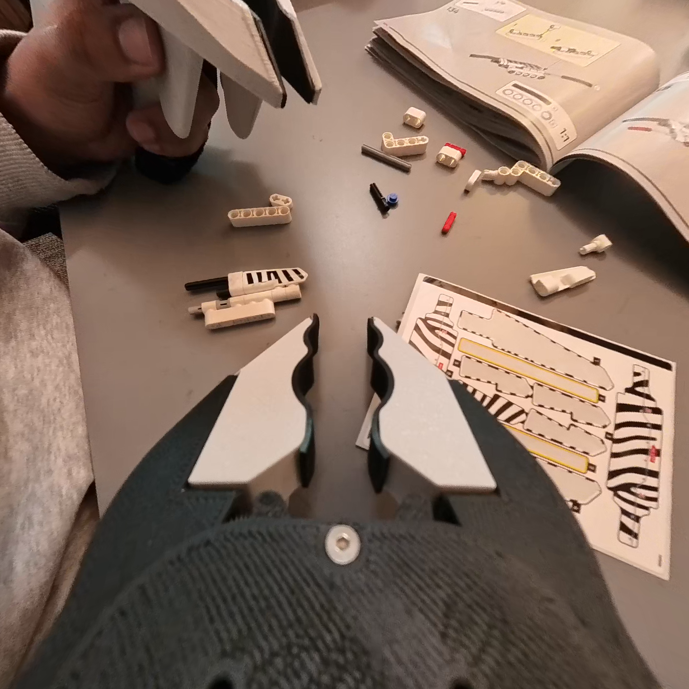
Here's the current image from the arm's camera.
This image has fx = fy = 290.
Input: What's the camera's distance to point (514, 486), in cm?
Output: 6.3 centimetres
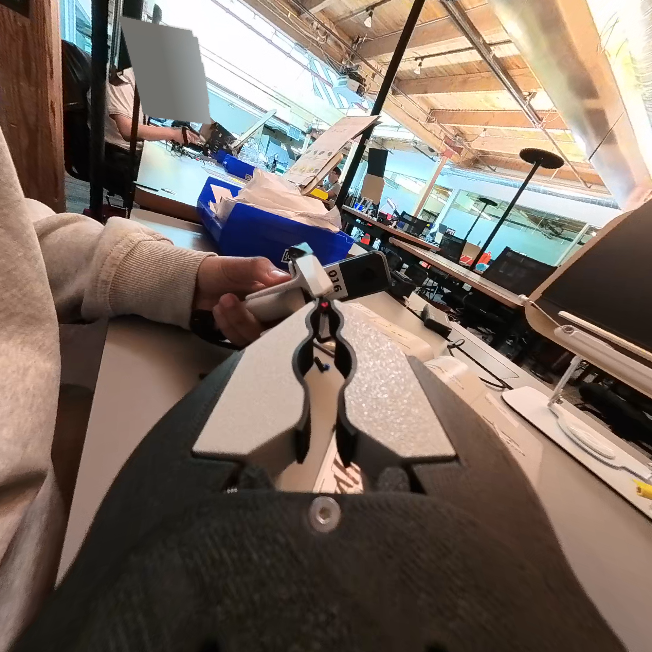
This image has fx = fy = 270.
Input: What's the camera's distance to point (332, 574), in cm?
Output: 4.3 centimetres
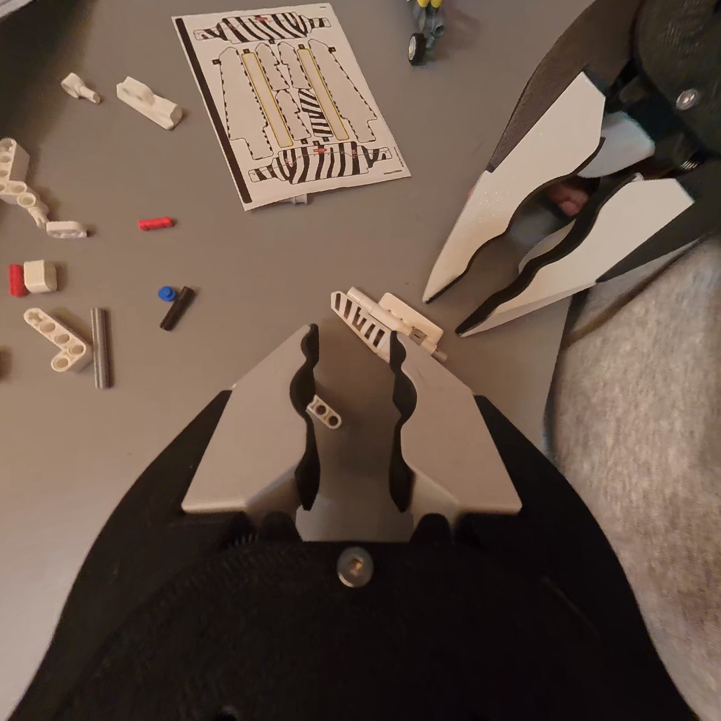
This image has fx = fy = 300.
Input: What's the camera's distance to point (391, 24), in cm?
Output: 21.6 centimetres
